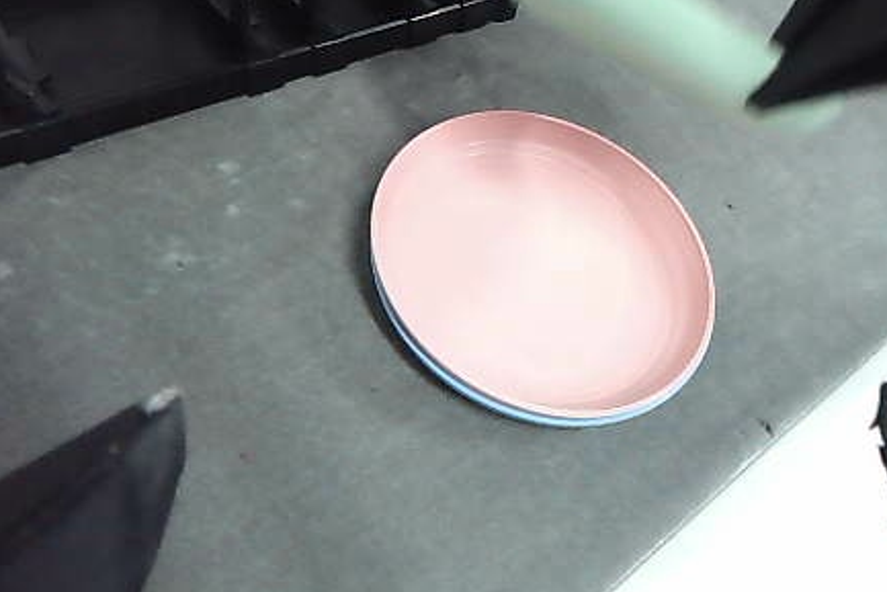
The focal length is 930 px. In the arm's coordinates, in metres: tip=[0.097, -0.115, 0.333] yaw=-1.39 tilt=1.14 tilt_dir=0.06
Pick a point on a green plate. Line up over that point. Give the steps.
Green plate: pixel (621, 5)
Where the gripper would land: below the picture
Error right in the picture ≈ 0.080 m
Error up in the picture ≈ 0.316 m
Picture right, in the arm's axes = (cos(yaw), sin(yaw)) = (cos(-1.39), sin(-1.39)) = (0.180, -0.984)
Picture up, in the arm's axes = (-sin(yaw), cos(yaw)) = (0.984, 0.180)
Move = error right * picture right + error up * picture up = 0.080 * (0.180, -0.984) + 0.316 * (0.984, 0.180) = (0.325, -0.022) m
Goal = tip + move = (0.097, -0.115) + (0.325, -0.022) = (0.422, -0.137) m
Distance to move = sqrt(0.325^2 + (-0.022)^2) = 0.326 m
Lined up before moving (within 0.02 m)? 0.326 >= 0.02, so no
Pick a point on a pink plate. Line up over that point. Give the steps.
Pink plate: pixel (539, 261)
Where the gripper would land: below the picture
Error right in the picture ≈ 0.081 m
Error up in the picture ≈ 0.282 m
Picture right, in the arm's axes = (cos(yaw), sin(yaw)) = (cos(-1.39), sin(-1.39)) = (0.180, -0.984)
Picture up, in the arm's axes = (-sin(yaw), cos(yaw)) = (0.984, 0.180)
Move = error right * picture right + error up * picture up = 0.081 * (0.180, -0.984) + 0.282 * (0.984, 0.180) = (0.292, -0.029) m
Goal = tip + move = (0.097, -0.115) + (0.292, -0.029) = (0.389, -0.144) m
Distance to move = sqrt(0.292^2 + (-0.029)^2) = 0.293 m
Lined up before moving (within 0.02 m)? 0.293 >= 0.02, so no
